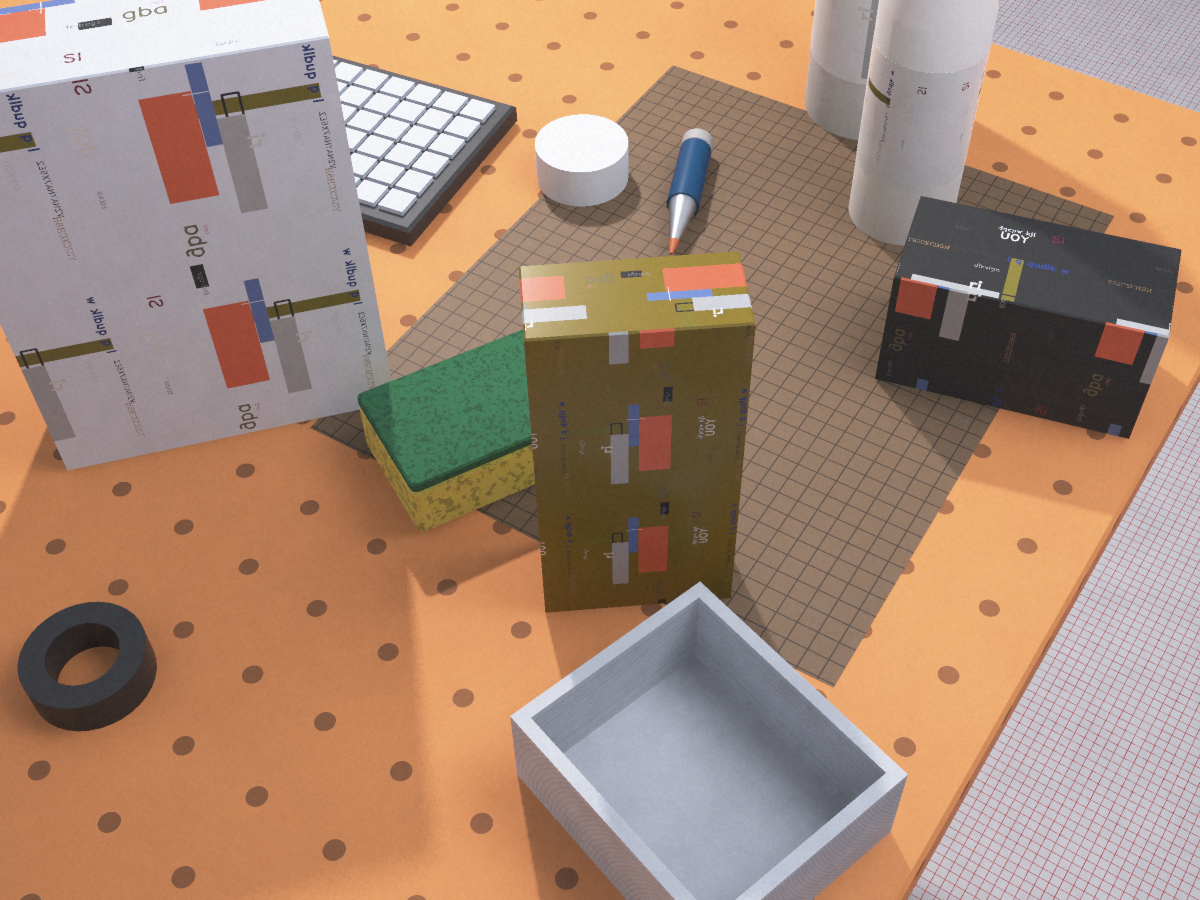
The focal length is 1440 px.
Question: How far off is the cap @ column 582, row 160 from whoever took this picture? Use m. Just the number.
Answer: 0.833

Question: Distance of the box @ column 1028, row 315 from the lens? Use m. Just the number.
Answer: 0.684

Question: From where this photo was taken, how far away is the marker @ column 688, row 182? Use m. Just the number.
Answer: 0.828

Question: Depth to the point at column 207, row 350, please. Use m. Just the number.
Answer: 0.684

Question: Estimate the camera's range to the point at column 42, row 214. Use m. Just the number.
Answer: 0.605

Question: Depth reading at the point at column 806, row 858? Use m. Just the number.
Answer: 0.527

